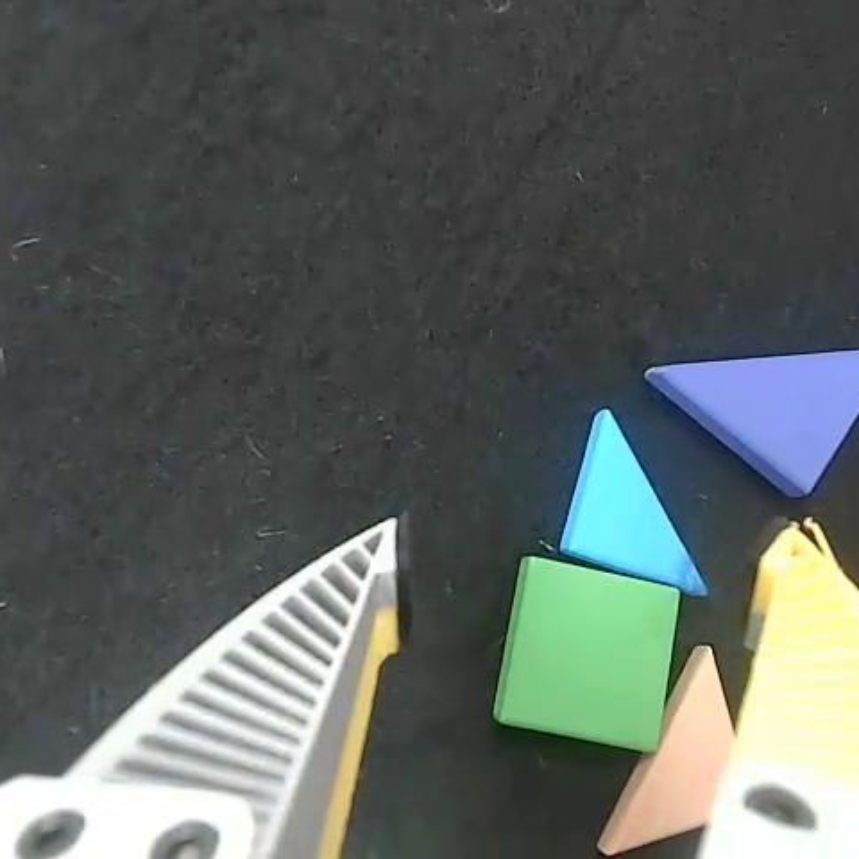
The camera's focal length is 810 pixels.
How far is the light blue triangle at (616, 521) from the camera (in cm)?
18.3
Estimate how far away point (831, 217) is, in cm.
21.8
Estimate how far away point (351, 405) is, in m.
0.184
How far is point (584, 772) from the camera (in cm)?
17.7
